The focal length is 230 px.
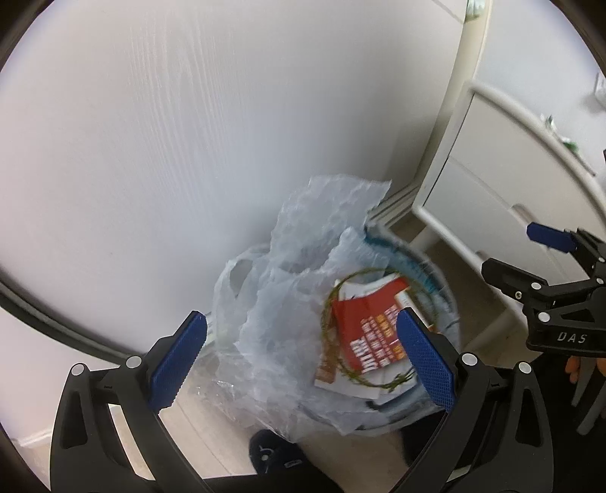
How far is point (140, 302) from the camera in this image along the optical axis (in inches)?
10.37

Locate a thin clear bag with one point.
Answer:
(288,273)

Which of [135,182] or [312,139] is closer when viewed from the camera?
[135,182]

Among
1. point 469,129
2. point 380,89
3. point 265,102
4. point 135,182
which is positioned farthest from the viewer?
point 380,89

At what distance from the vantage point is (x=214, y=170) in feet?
0.729

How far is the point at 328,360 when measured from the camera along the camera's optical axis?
0.785ft

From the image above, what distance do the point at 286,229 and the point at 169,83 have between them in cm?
18.4

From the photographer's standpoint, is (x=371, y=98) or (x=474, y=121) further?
(x=371, y=98)

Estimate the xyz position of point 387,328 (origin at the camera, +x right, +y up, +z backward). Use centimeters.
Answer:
(10.6, -10.2, -26.7)

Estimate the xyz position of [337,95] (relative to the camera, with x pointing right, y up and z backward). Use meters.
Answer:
(0.044, 0.191, -0.250)

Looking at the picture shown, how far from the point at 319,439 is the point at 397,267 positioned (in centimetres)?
37.3

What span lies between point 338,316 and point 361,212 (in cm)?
12.9

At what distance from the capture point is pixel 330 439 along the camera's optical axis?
355 millimetres

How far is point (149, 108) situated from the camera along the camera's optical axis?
13.1 cm

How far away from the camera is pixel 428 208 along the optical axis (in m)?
0.386

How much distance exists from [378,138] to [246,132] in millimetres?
270

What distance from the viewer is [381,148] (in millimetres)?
416

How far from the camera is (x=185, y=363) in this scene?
0.078 metres
